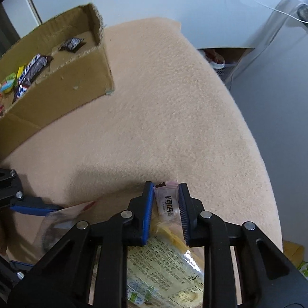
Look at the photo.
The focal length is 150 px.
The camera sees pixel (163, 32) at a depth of 17.4cm.
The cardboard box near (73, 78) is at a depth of 10.1cm.
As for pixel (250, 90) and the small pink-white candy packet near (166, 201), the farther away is pixel (250, 90).
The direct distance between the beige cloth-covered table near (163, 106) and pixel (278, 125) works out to 52.3cm.
